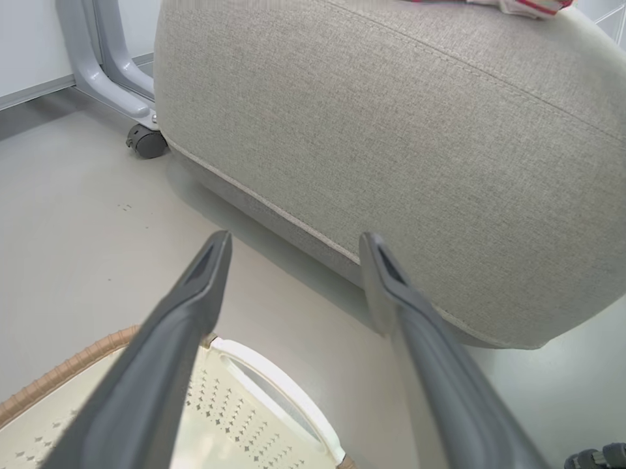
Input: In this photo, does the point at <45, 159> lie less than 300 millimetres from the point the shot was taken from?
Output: no
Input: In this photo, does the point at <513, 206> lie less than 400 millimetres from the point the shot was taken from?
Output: yes
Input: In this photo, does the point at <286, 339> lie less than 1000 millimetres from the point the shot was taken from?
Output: yes
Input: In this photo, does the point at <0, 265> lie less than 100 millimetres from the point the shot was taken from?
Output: no
